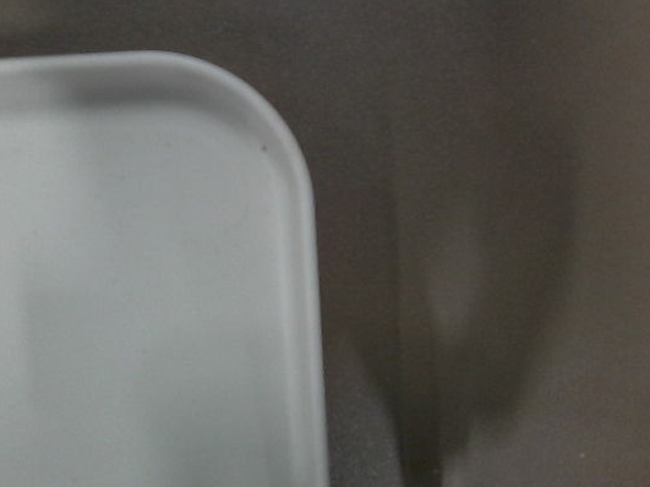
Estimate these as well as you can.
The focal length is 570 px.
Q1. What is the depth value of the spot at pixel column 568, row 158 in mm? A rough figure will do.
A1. 142 mm

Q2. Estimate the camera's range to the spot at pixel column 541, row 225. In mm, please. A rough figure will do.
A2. 145 mm

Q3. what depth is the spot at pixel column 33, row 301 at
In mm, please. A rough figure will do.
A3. 139 mm

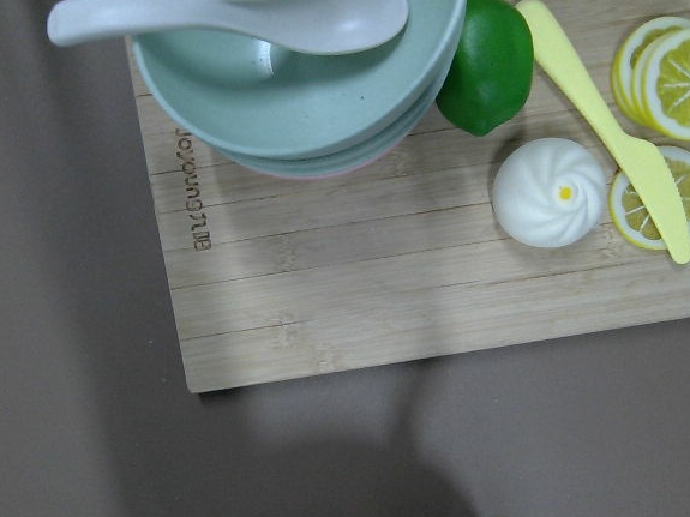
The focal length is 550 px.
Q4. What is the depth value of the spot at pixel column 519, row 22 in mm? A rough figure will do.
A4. 271 mm

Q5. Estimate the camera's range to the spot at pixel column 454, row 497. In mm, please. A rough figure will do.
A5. 352 mm

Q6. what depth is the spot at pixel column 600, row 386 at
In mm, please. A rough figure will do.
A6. 347 mm

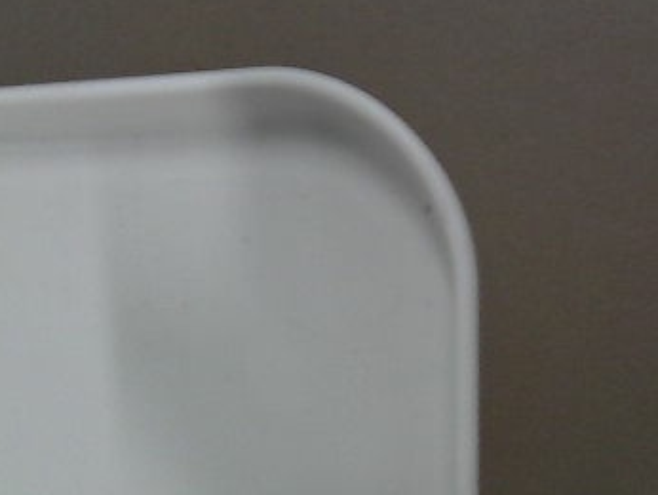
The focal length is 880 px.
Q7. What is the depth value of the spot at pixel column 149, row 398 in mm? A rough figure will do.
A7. 199 mm

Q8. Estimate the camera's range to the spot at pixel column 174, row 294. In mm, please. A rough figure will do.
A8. 201 mm

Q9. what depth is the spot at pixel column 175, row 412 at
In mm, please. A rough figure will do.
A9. 198 mm

